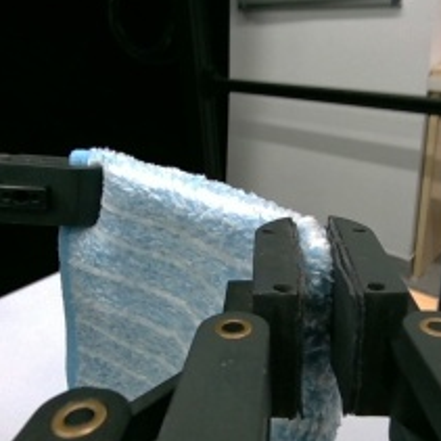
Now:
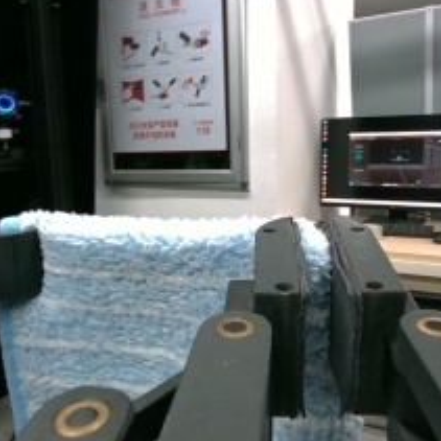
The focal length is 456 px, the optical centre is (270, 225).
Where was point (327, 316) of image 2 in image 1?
moved
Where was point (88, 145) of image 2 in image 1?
out of view
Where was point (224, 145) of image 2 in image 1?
out of view
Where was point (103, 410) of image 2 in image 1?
on the gripper
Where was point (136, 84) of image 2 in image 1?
out of view
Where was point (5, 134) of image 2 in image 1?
out of view
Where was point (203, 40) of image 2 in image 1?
out of view
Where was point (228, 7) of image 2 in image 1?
out of view
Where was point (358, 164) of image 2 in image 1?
out of view
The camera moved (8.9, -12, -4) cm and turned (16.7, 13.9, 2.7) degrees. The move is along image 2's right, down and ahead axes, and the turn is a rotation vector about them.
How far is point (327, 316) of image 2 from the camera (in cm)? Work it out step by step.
In image 1: it moved, so can't triangulate
Estimated depth ~ 9.7 cm
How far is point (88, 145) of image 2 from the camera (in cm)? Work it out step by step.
In image 1: out of view, so can't triangulate
Estimated depth ~ 152.9 cm
